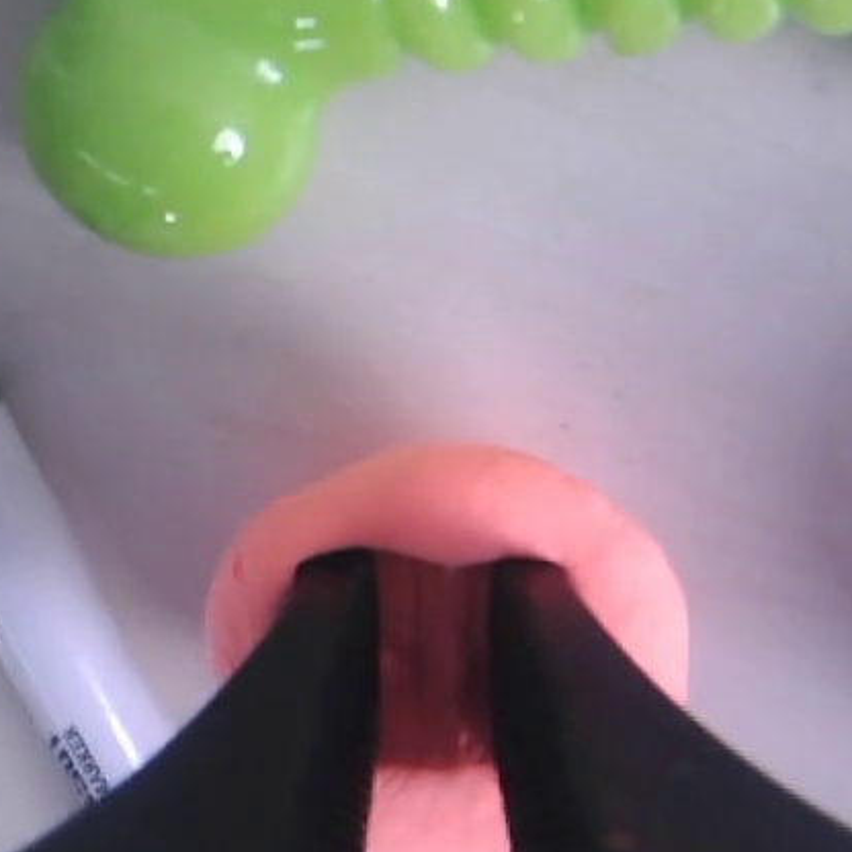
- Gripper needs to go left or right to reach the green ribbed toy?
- left
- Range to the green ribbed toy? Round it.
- 10 cm
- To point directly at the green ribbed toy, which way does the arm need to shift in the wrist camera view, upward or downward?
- up
